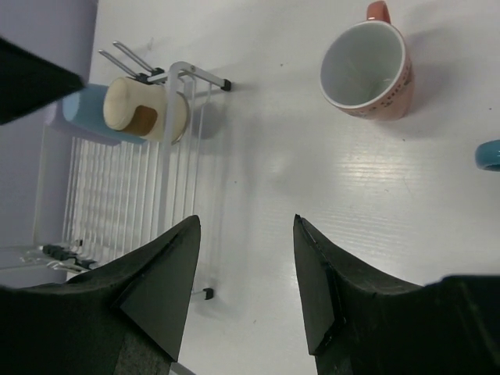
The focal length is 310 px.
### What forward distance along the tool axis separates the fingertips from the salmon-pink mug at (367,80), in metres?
Moving straight along its axis, the tool tip reaches the level of the salmon-pink mug at (367,80) after 0.187 m.

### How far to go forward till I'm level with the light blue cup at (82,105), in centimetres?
Only counting the approach direction, the light blue cup at (82,105) is forward of the fingertip plane by 24.5 cm.

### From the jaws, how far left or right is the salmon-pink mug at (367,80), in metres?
The horizontal offset in the image from the tool tip to the salmon-pink mug at (367,80) is 0.111 m to the right.

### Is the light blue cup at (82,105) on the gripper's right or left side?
The side of the gripper that the light blue cup at (82,105) is on is the left.

